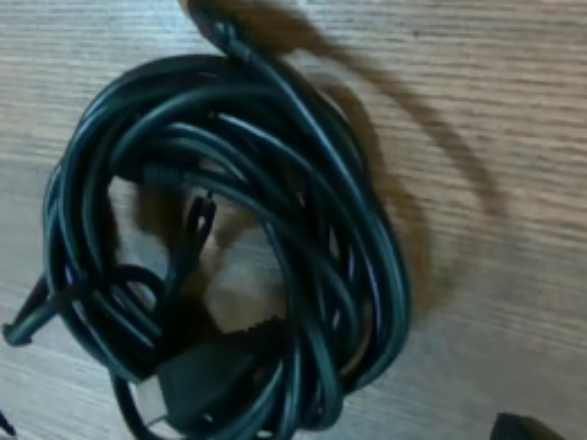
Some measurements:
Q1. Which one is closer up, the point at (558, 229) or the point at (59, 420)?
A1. point at (558, 229)

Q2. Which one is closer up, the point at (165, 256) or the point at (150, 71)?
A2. point at (150, 71)

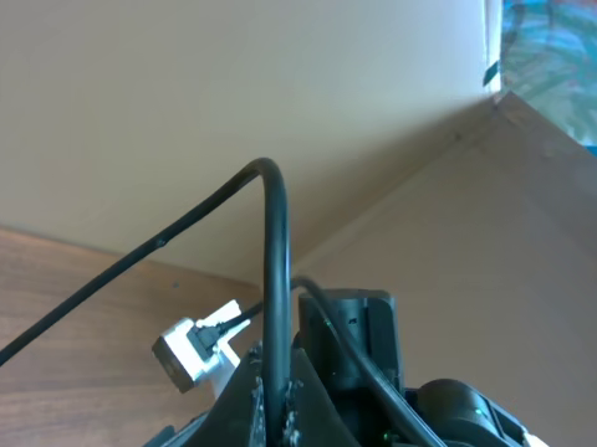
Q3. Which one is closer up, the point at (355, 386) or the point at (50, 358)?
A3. point at (355, 386)

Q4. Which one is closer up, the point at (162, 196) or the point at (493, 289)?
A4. point at (162, 196)

